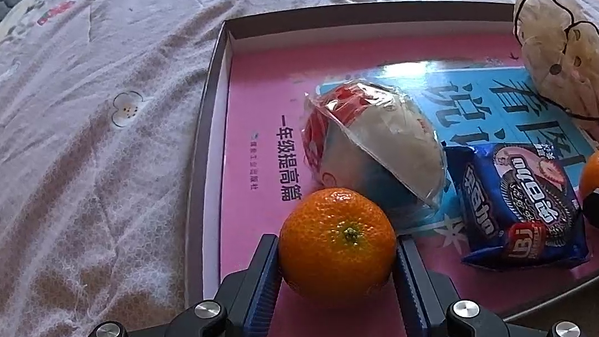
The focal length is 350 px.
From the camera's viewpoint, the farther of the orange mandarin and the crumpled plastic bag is the crumpled plastic bag.
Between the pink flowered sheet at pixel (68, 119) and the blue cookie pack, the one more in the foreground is the blue cookie pack.
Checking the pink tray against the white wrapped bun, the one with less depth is the white wrapped bun.
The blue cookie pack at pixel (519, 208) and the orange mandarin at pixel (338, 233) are 3 inches apart.
